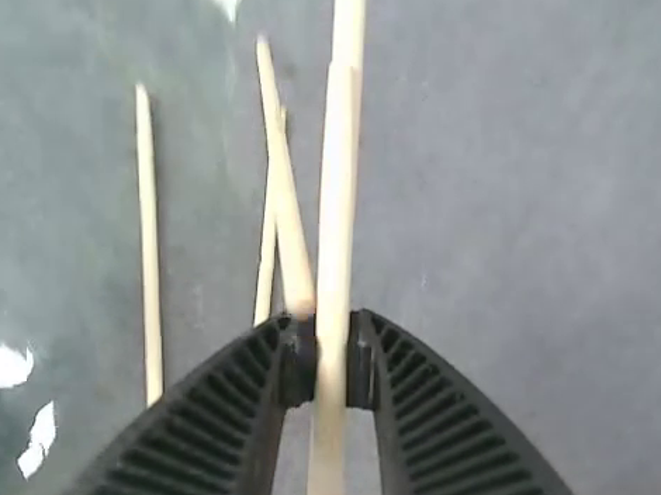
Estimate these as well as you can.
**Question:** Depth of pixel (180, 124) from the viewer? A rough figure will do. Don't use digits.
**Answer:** twenty-seven centimetres

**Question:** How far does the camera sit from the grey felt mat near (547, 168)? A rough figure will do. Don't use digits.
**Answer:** twenty-eight centimetres

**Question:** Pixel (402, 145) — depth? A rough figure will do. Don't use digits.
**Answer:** twenty-eight centimetres

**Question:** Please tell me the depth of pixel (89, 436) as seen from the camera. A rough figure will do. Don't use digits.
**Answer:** twenty-five centimetres

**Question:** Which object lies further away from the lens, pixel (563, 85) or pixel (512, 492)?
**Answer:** pixel (563, 85)

